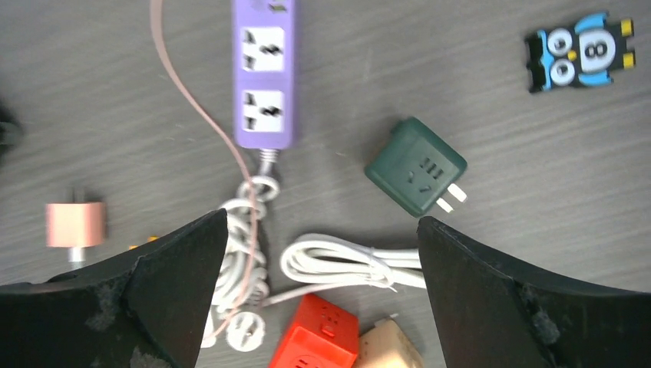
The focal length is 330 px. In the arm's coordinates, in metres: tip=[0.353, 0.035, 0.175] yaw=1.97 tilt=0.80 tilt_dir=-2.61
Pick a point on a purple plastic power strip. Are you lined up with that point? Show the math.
Purple plastic power strip: at (263, 17)
Going straight down, the gripper lands at: (347, 187)
Offset right in the image ≈ -0.066 m
Offset up in the image ≈ 0.141 m
Image right, in the arm's axes = (cos(yaw), sin(yaw)) = (cos(1.97), sin(1.97)) = (-0.389, 0.921)
Image up, in the arm's axes = (-sin(yaw), cos(yaw)) = (-0.921, -0.389)
Move = offset right × image right + offset up × image up = -0.066 × (-0.389, 0.921) + 0.141 × (-0.921, -0.389) = (-0.104, -0.116) m
New position = tip + move = (0.353, 0.035) + (-0.104, -0.116) = (0.249, -0.081) m
Distance to move = √((-0.104)² + (-0.116)²) = 0.156 m
Lined up (within 0.02 m)? 0.156 ≥ 0.02, so no
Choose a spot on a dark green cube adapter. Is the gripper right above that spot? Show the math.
Dark green cube adapter: at (417, 168)
Going straight down, the gripper lands at: (347, 187)
Offset right in the image ≈ 0.054 m
Offset up in the image ≈ 0.021 m
Image right, in the arm's axes = (cos(yaw), sin(yaw)) = (cos(1.97), sin(1.97)) = (-0.389, 0.921)
Image up, in the arm's axes = (-sin(yaw), cos(yaw)) = (-0.921, -0.389)
Move = offset right × image right + offset up × image up = 0.054 × (-0.389, 0.921) + 0.021 × (-0.921, -0.389) = (-0.040, 0.042) m
New position = tip + move = (0.353, 0.035) + (-0.040, 0.042) = (0.313, 0.077) m
Distance to move = √((-0.040)² + 0.042²) = 0.058 m
Lined up (within 0.02 m)? 0.058 ≥ 0.02, so no
